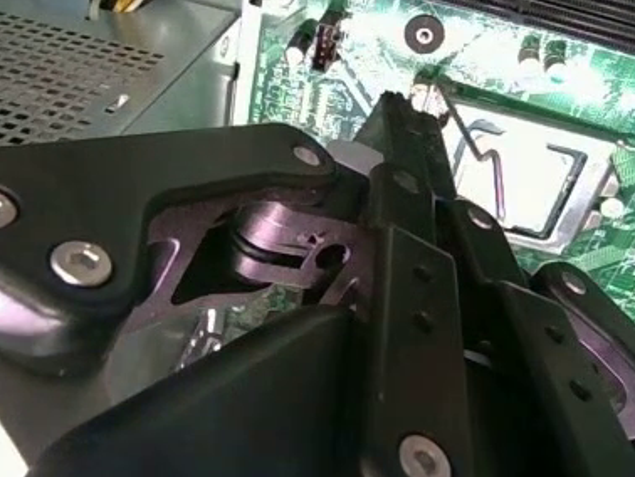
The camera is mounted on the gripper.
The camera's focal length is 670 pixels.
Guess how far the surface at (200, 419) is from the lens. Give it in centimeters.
6.7 centimeters
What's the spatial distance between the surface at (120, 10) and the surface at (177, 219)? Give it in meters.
0.128 meters
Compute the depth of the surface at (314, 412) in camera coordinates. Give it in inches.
2.9 inches
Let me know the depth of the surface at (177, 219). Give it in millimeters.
92 millimeters
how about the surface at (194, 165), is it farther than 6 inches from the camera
no
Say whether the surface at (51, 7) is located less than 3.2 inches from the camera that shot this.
no
